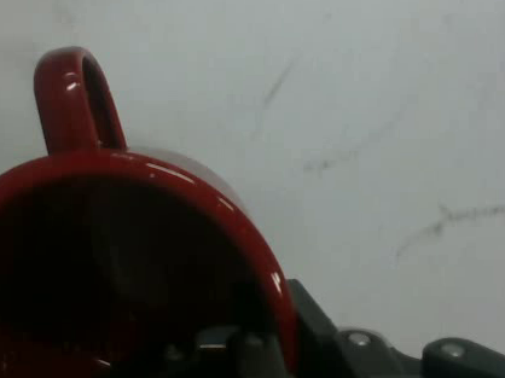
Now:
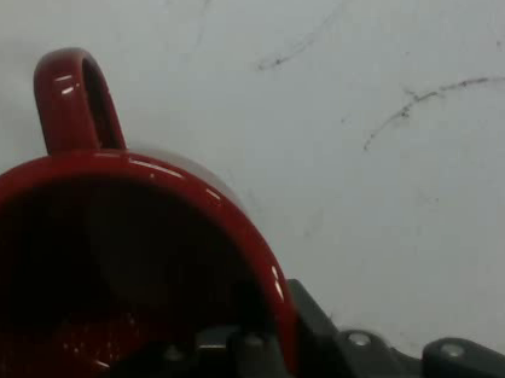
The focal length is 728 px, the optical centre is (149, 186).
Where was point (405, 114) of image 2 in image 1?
[438, 229]
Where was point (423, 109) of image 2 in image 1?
[455, 228]
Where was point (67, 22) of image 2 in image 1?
[135, 101]
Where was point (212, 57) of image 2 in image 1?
[264, 152]
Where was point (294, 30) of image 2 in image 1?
[343, 139]
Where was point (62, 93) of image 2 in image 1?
moved
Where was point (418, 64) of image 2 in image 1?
[455, 186]
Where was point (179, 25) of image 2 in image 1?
[238, 119]
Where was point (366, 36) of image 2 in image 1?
[409, 154]
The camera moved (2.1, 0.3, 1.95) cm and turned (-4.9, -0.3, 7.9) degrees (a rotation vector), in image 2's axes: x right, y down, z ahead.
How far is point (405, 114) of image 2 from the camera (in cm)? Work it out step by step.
Match in image 1: (438, 229)
Lens distortion: small
With the camera's turn undone = (438, 229) rotated by (4.9, 0.3, -7.9) degrees = (442, 126)
Disparity in x = 442 − 405 = 37 px
Pixels from centre = 442 − 149 = 293 px
Depth = (focal length × move right − pixels from centre × move ahead) ÷ disparity = (728 × 2.1 − 293 × 1.95) ÷ 37 = (1528.8 − 571.35) ÷ 37 = 957.45 ÷ 37 = 25.9 cm
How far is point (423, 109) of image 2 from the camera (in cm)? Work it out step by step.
Match in image 1: (455, 228)
Lens distortion: small
With the camera's turn undone = (455, 228) rotated by (4.9, 0.3, -7.9) degrees = (458, 123)
Disparity in x = 458 − 423 = 35 px
Pixels from centre = 458 − 149 = 309 px
Depth = (focal length × move right − pixels from centre × move ahead) ÷ disparity = (728 × 2.1 − 309 × 1.95) ÷ 35 = (1528.8 − 602.55) ÷ 35 = 926.25 ÷ 35 = 26.5 cm
